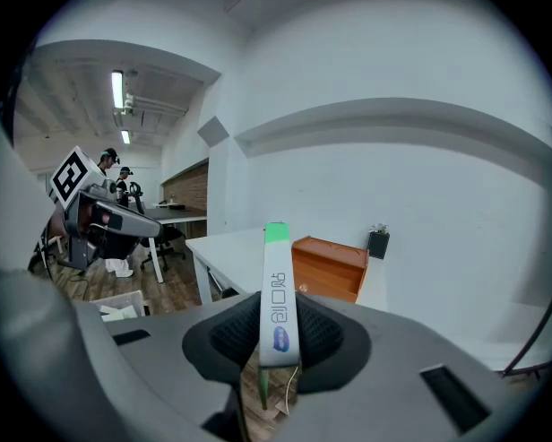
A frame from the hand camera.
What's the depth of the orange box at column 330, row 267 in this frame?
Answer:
Close to 0.495 m.
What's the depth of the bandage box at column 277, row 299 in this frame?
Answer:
Close to 0.087 m.
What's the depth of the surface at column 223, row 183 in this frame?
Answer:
Close to 1.337 m.
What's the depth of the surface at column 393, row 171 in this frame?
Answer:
Close to 0.642 m.
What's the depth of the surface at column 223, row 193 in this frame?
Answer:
Close to 1.347 m.
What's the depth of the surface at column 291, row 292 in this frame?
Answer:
Close to 0.091 m.
